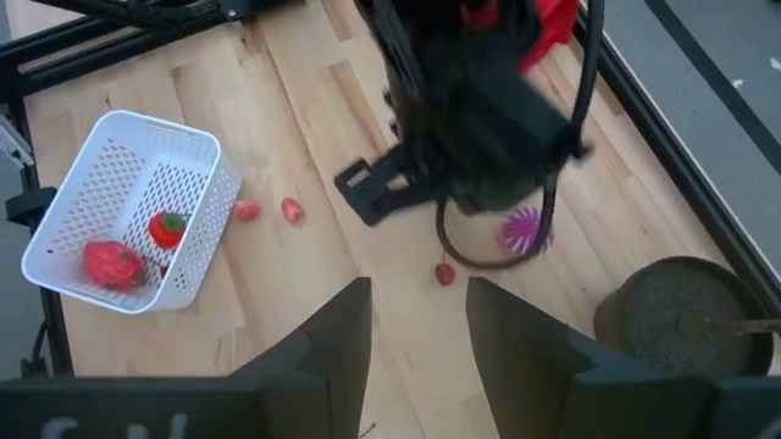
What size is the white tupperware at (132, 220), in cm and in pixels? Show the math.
Real size: about 19.7 cm
Opposite edges: (99, 305), (172, 122)
Size in pixels = sqrt((172 - 99)^2 + (305 - 122)^2) = 197 px
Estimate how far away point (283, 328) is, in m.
0.441
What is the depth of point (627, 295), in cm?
35.0
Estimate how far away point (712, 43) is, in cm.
148.5
